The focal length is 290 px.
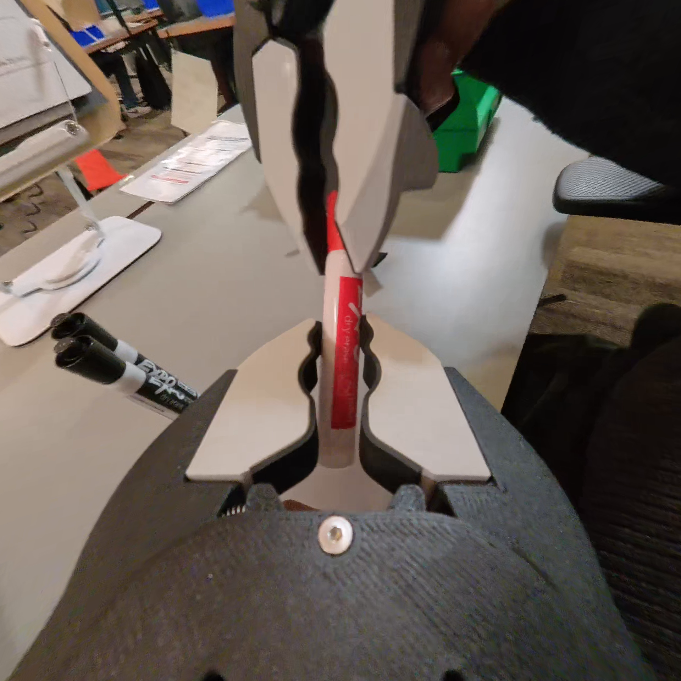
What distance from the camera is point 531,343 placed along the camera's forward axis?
0.28 m

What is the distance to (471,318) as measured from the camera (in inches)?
9.51

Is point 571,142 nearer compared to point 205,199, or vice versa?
point 571,142

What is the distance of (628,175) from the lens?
0.24 metres

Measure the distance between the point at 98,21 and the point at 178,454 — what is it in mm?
4644

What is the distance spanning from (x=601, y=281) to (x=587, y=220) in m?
0.37

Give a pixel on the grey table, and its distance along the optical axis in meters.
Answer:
(206, 294), 0.324 meters

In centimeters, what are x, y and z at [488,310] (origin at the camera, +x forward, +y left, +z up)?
(24.2, -12.6, 2.5)

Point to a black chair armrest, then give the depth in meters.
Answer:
[608,188], 0.235 meters

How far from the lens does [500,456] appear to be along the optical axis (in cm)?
6.8

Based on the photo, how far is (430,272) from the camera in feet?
0.92

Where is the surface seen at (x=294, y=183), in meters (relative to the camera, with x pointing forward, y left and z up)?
(0.116, 0.018, 0.064)

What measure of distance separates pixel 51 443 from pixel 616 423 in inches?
16.71

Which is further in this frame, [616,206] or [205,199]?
[205,199]

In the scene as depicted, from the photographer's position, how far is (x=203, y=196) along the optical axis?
46.6 cm

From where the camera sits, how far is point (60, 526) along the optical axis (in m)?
0.21

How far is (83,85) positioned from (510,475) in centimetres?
48.7

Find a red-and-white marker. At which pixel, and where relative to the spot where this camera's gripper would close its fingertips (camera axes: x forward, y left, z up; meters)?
[346, 368], offset (-0.021, -0.004, -0.021)

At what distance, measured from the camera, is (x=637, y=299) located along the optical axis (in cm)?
98.5

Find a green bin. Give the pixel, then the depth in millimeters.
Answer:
(468,121), 312 millimeters

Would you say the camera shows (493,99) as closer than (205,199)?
Yes
